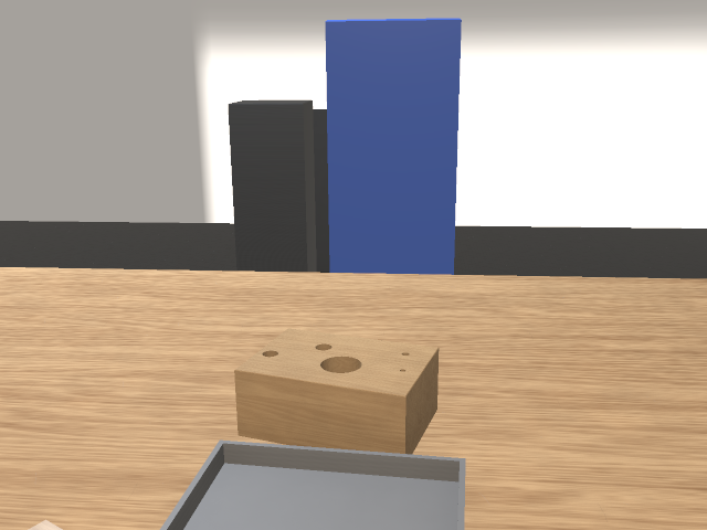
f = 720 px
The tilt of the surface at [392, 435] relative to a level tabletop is 90°.
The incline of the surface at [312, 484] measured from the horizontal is 0°.
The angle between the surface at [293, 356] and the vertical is 90°.
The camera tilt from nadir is 74°.
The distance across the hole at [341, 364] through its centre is 3.2 cm.
